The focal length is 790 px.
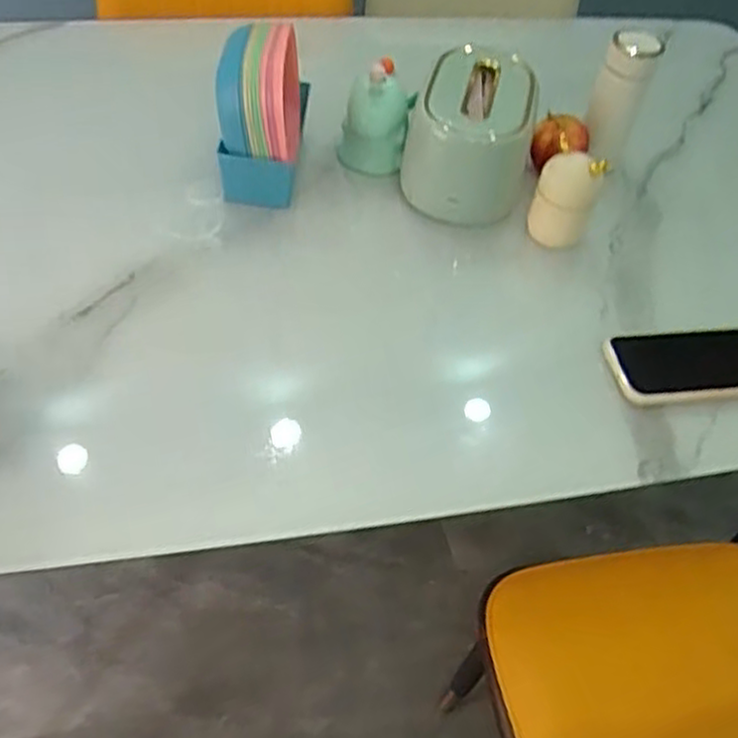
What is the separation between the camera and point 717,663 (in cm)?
88.8

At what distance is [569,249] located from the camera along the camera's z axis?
83.7 centimetres

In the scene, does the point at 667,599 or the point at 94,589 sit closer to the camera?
the point at 667,599

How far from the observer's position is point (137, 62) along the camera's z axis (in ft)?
3.468

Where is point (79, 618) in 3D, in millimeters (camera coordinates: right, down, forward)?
(-464, 400, 1260)

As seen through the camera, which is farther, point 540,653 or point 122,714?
point 122,714

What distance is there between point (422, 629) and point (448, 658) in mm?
129

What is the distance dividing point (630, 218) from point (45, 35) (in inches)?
29.10

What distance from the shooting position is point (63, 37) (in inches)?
38.82

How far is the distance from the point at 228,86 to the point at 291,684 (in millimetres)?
872

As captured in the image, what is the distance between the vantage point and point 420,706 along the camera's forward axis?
1.204 meters

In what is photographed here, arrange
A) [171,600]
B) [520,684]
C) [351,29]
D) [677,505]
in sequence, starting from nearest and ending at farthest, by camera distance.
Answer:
[520,684]
[351,29]
[171,600]
[677,505]

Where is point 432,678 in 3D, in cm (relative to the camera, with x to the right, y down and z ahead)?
(9.9, 48.2, 122.1)

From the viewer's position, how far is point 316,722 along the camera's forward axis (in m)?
1.181

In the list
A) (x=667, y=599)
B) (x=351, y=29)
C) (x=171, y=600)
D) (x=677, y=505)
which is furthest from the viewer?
(x=677, y=505)

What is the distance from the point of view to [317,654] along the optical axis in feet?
4.037

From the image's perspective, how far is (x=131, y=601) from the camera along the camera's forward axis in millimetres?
1286

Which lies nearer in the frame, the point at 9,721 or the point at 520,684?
the point at 520,684

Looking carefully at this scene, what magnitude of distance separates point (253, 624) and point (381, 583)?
25.8cm

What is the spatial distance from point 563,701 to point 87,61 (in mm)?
966

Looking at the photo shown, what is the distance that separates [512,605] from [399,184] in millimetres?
488

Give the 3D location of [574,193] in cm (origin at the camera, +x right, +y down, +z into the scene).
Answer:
(20.8, -17.7, 79.3)

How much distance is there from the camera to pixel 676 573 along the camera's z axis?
941 mm
